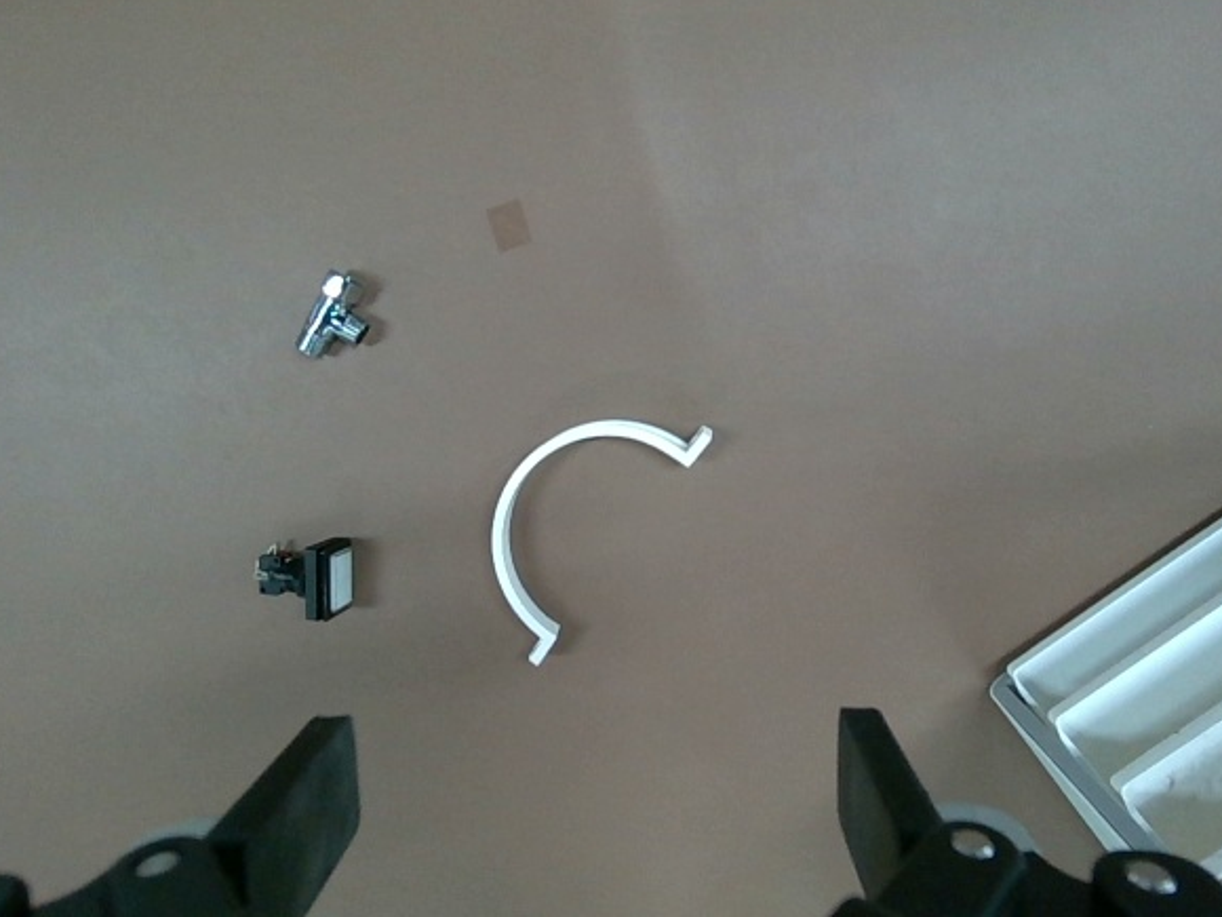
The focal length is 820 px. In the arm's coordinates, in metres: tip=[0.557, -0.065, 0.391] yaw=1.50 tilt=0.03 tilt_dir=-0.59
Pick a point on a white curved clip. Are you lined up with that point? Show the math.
White curved clip: pixel (654, 437)
Going straight down, the gripper lands at: (648, 445)
Error right in the picture ≈ 0.004 m
Error up in the picture ≈ 0.005 m
Picture right, in the arm's axes = (cos(yaw), sin(yaw)) = (cos(1.50), sin(1.50)) = (0.071, 0.997)
Picture up, in the arm's axes = (-sin(yaw), cos(yaw)) = (-0.997, 0.071)
Move = error right * picture right + error up * picture up = 0.004 * (0.071, 0.997) + 0.005 * (-0.997, 0.071) = (-0.005, 0.004) m
Target = tip + move = (0.557, -0.065) + (-0.005, 0.004) = (0.552, -0.061) m
Length of the move = sqrt((-0.005)^2 + 0.004^2) = 0.006 m
Lined up (within 0.02 m)? 0.006 < 0.02, so yes
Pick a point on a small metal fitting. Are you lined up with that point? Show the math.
Small metal fitting: pixel (331, 321)
Going straight down, the gripper lands at: (648, 445)
Error right in the picture ≈ -0.208 m
Error up in the picture ≈ 0.088 m
Picture right, in the arm's axes = (cos(yaw), sin(yaw)) = (cos(1.50), sin(1.50)) = (0.071, 0.997)
Picture up, in the arm's axes = (-sin(yaw), cos(yaw)) = (-0.997, 0.071)
Move = error right * picture right + error up * picture up = -0.208 * (0.071, 0.997) + 0.088 * (-0.997, 0.071) = (-0.103, -0.201) m
Target = tip + move = (0.557, -0.065) + (-0.103, -0.201) = (0.454, -0.266) m
Length of the move = sqrt((-0.103)^2 + (-0.201)^2) = 0.226 m
Lined up (within 0.02 m)? 0.226 >= 0.02, so no
